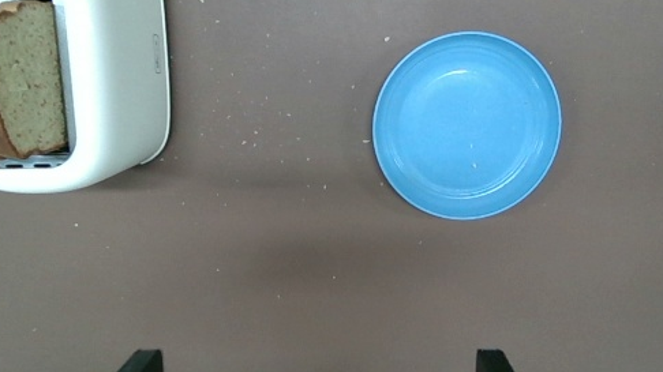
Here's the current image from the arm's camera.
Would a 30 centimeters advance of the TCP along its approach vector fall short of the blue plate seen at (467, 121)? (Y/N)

Y

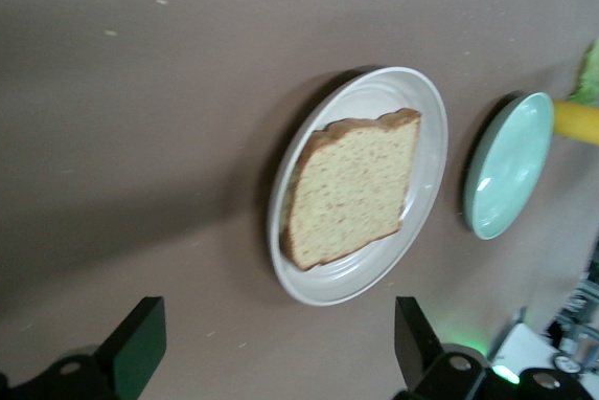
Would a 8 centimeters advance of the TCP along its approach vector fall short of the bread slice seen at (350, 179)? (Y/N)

Y

